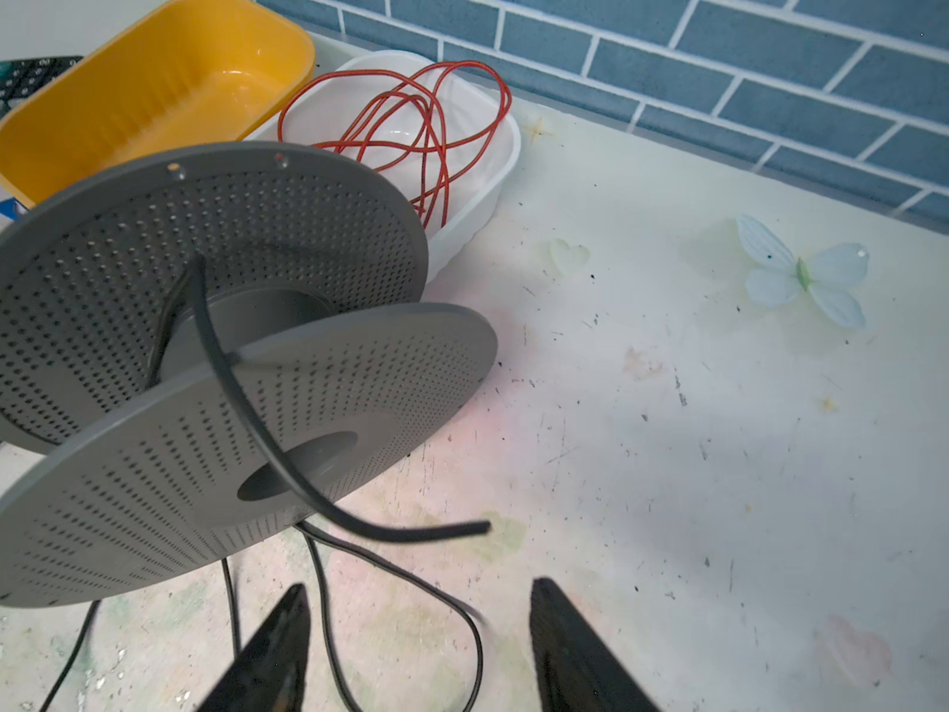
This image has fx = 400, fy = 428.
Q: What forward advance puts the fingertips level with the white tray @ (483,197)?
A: about 0.234 m
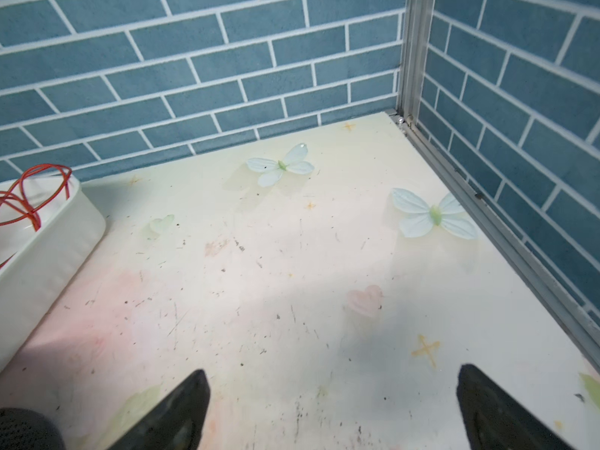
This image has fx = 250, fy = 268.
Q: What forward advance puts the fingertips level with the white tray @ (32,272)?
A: about 0.157 m
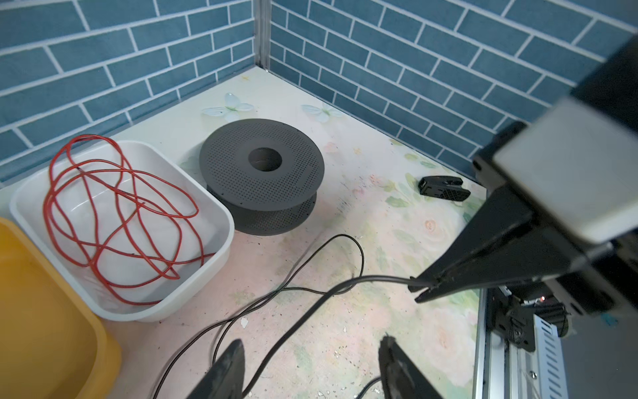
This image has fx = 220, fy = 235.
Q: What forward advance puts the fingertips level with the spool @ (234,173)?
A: about 0.273 m
